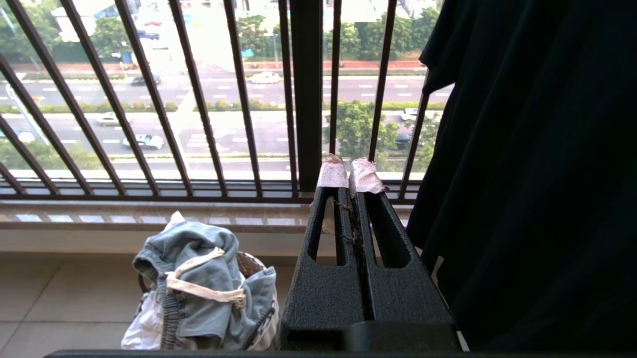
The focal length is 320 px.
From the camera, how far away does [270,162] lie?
3.744 feet

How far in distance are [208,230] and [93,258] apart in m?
0.771

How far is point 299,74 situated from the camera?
880mm

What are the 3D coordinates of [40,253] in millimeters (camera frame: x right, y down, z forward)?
(-1163, 306, 1320)

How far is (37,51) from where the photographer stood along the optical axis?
832 mm

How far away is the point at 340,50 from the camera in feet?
2.722

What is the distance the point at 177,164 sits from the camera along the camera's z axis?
42.26 inches

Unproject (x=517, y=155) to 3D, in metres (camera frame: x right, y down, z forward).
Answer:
(0.253, -0.032, 0.411)

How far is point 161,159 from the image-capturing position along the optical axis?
1121 millimetres

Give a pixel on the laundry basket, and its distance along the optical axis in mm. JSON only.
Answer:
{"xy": [249, 263], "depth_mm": 953}

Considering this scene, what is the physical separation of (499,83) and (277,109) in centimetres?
69.2

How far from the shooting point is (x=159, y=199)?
1.188 metres

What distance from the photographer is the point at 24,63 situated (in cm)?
86.5

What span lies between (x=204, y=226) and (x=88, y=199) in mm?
587

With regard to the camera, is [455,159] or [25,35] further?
[25,35]

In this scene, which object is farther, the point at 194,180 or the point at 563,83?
the point at 194,180

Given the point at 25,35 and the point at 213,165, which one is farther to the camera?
the point at 213,165

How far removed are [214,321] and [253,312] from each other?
0.332 ft
